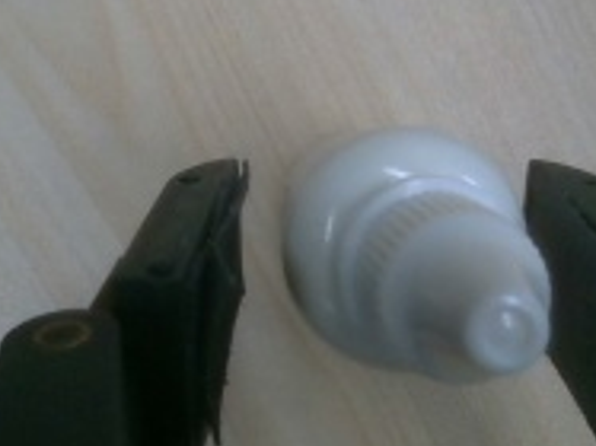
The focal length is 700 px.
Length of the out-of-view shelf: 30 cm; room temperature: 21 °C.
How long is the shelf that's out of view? The shelf is given as 30 cm long.
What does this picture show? It shows a whitish bottle-like object with a pointed top between two dark gripper fingers over a light wood-grain surface.
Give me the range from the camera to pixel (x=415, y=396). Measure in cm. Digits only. 14.1
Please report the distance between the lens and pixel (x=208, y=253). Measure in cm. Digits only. 8.2
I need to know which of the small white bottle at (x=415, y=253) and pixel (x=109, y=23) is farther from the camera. pixel (x=109, y=23)
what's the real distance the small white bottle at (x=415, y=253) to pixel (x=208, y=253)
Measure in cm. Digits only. 2.4
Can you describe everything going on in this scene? A pale, glossy bottle-like object with a ridged collar and a tapered tip stands on a light wood-grain surface, seen from above. Dark gripper fingers reach in on either side of it. The picture is a little blurry and softly lit.
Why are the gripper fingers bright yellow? They aren't yellow; the gripper fingers are dark, close to black.
